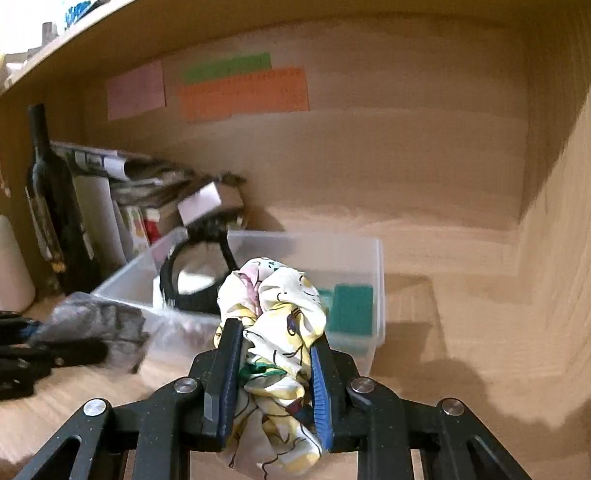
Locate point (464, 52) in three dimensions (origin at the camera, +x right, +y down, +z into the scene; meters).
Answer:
(0.228, -0.249, 0.293)

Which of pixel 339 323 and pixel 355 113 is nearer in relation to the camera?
pixel 339 323

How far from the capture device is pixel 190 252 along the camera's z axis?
272 millimetres

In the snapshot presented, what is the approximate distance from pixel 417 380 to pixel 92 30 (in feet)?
1.532

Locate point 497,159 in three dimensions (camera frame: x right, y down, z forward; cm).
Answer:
(28.3, -11.5, 33.9)

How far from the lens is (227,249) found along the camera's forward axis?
0.311 m

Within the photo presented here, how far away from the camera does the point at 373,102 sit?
0.363 meters

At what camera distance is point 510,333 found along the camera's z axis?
258mm

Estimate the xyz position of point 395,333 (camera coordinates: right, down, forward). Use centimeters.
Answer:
(10.5, 9.4, 28.8)

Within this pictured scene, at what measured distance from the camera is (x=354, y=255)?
1.083 feet

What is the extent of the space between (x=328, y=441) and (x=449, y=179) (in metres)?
0.398

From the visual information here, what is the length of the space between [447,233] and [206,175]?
0.370m

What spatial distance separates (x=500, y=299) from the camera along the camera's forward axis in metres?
0.313

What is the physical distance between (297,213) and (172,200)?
0.626 ft

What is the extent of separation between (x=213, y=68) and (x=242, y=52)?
0.053 m

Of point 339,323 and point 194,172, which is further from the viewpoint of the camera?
point 194,172

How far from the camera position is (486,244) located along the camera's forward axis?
39.0 centimetres

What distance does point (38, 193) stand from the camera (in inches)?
11.41

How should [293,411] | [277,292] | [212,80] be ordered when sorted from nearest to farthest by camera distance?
[293,411], [277,292], [212,80]

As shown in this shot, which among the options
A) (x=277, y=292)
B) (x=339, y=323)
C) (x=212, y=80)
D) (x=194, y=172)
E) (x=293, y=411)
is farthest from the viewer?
(x=194, y=172)

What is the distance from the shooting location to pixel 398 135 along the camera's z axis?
14.67 inches

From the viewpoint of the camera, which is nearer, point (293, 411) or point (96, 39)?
point (293, 411)

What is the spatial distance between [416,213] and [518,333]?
0.221m
